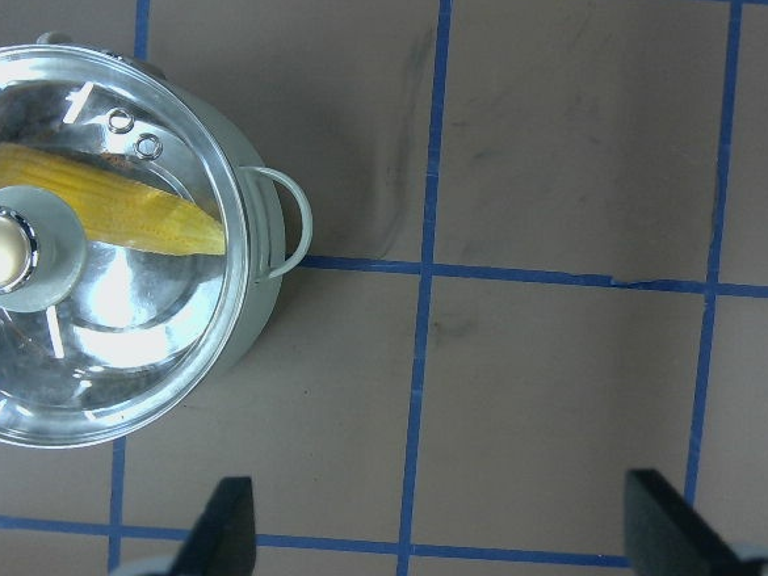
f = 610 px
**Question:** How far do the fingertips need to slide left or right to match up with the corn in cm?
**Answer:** Left by 19.0 centimeters.

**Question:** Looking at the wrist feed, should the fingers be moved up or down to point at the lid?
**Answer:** Up.

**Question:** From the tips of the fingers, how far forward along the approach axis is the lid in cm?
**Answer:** 27.2 centimeters.

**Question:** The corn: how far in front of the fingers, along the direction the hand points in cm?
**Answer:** 25.0 centimeters.

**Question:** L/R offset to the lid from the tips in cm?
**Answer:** Left by 21.1 centimeters.

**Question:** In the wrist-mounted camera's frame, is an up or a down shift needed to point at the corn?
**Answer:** Up.

